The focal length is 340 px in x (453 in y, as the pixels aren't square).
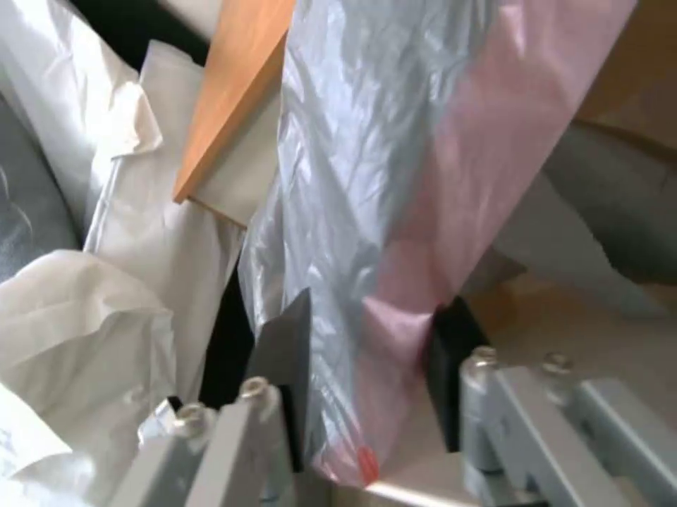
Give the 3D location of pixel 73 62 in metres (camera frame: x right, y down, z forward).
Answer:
(-0.451, -0.247, 0.577)

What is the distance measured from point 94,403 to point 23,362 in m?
0.094

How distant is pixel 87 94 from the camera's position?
585 millimetres

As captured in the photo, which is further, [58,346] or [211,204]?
[211,204]

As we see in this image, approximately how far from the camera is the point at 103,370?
431 mm

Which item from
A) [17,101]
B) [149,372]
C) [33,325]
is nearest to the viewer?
[33,325]

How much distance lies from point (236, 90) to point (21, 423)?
1.102 ft

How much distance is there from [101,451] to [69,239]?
0.326 m

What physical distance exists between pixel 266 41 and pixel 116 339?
1.130ft

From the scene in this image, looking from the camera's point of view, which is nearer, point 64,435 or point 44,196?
point 64,435

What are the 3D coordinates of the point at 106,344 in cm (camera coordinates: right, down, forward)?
(-29.6, 8.6, 43.3)

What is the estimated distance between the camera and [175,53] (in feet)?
2.219

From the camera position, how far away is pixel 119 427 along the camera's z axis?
1.441ft

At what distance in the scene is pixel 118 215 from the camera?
21.27 inches

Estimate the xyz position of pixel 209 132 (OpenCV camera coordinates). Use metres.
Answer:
(-0.162, -0.116, 0.428)

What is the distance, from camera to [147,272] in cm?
53.3

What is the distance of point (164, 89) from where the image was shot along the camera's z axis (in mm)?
630

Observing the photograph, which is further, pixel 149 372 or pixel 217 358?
pixel 217 358

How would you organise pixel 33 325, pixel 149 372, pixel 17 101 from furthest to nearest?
pixel 17 101 > pixel 149 372 > pixel 33 325

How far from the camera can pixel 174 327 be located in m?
0.531

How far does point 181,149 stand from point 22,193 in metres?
0.246

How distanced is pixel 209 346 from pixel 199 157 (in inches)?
10.03

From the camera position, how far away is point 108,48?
0.588 meters
